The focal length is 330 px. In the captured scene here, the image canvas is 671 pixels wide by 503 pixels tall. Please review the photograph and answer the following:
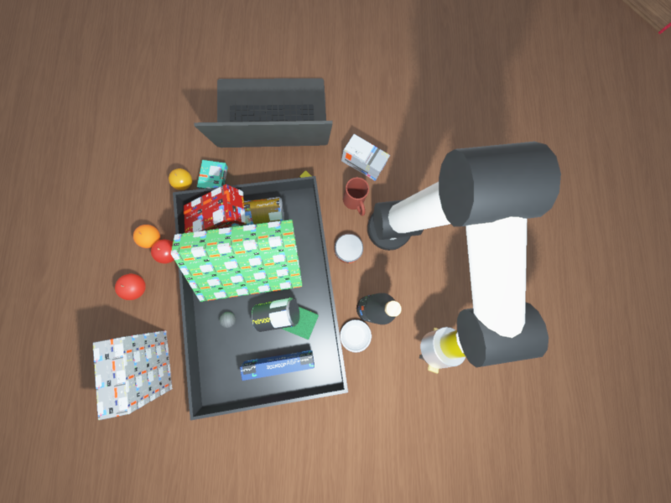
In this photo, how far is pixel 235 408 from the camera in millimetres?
842

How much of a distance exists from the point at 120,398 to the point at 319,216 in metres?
0.624

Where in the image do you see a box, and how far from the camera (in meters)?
(277,365), 0.836 meters

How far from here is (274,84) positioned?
1.064 meters

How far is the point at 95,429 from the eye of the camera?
87.2 centimetres

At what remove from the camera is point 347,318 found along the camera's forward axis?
0.966m

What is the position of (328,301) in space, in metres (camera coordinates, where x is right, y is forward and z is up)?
(-0.021, 0.968, -0.146)

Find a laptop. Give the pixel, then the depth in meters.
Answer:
(269, 107), 1.048 meters

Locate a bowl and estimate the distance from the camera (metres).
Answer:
(356, 336), 0.956 metres

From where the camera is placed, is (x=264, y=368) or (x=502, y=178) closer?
(x=502, y=178)

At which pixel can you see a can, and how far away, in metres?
(263,211), 0.926 metres

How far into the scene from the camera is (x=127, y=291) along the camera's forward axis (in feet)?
2.874

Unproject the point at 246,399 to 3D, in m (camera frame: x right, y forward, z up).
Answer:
(-0.245, 0.907, -0.407)

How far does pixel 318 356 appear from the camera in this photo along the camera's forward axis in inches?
37.00

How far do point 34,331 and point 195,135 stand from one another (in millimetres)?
707

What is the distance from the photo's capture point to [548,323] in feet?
3.302

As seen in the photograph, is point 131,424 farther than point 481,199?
Yes

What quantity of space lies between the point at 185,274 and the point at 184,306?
10.6cm

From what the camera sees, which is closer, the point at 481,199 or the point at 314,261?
the point at 481,199

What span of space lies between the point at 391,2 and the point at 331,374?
1260 millimetres

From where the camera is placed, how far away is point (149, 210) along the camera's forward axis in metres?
0.979
